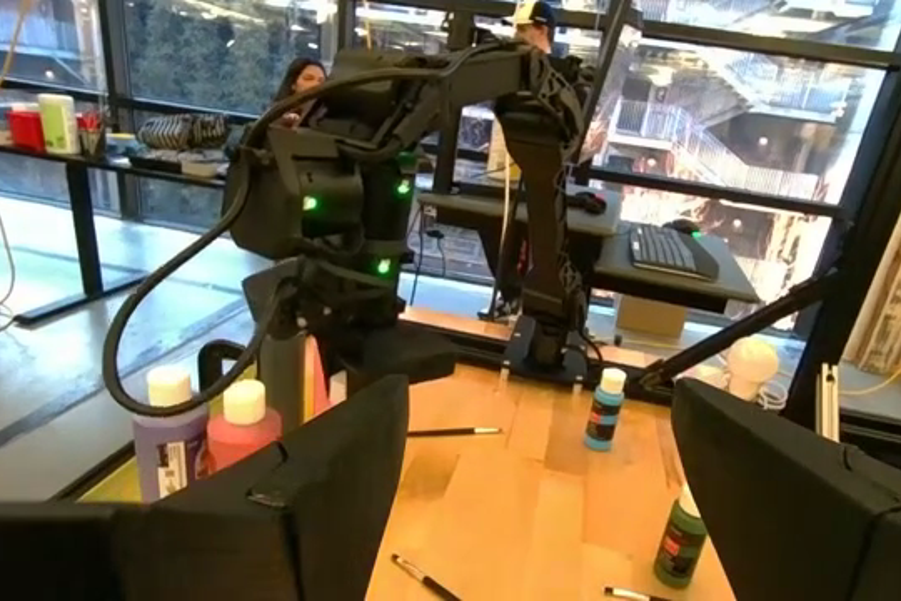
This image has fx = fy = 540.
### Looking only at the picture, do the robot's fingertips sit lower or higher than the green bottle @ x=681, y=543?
The robot's fingertips are higher in the picture.

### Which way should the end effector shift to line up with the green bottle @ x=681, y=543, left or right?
Easy: right.

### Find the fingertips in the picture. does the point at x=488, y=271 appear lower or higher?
The point at x=488, y=271 is higher in the picture.

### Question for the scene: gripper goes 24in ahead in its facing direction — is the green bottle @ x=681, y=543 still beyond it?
No

